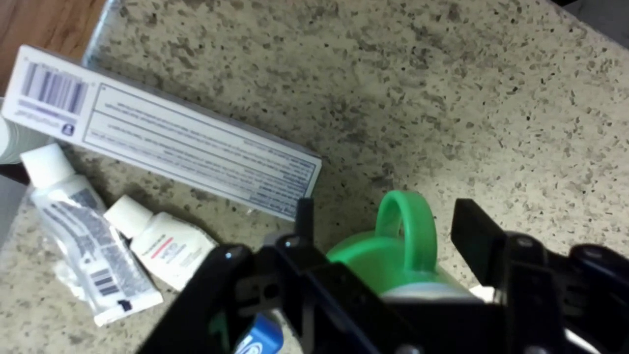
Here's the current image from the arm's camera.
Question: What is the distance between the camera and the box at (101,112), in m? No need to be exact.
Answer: 0.16 metres

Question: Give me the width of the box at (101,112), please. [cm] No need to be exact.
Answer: 4 centimetres

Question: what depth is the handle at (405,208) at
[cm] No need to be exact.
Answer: 15 centimetres

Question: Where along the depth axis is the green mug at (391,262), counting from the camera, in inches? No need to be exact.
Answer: 6 inches

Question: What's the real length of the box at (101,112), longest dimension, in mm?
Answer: 139 millimetres

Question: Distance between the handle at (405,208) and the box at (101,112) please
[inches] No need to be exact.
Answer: 6 inches

